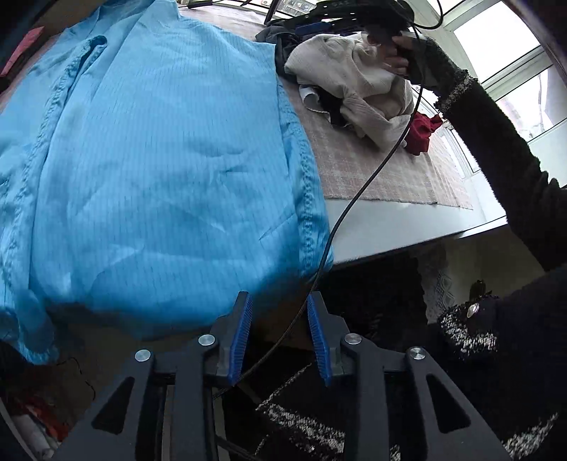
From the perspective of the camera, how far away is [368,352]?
67mm

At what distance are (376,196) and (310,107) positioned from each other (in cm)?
19.1

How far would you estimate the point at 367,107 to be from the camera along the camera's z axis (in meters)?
0.28

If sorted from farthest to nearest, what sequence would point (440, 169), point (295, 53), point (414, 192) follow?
1. point (440, 169)
2. point (414, 192)
3. point (295, 53)

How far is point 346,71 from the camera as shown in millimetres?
269

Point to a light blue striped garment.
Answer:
(160,149)

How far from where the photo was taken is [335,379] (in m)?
0.06

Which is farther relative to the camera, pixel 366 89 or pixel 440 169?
pixel 440 169

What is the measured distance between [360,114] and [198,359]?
0.37 metres

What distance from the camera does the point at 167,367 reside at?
0.06 meters

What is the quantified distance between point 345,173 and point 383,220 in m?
0.10

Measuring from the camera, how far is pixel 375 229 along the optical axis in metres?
0.31

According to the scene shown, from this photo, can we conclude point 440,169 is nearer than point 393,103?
No

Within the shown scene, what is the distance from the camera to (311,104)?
323 millimetres

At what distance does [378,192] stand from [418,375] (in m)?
0.34

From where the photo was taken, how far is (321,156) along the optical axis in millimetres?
302

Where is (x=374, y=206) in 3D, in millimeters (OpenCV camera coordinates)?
(154, -54, 329)

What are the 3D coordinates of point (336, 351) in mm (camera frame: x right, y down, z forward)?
(22, 42, 73)

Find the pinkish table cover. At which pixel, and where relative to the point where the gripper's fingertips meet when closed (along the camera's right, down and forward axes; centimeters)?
[370, 168], offset (16.1, -16.2, 22.1)
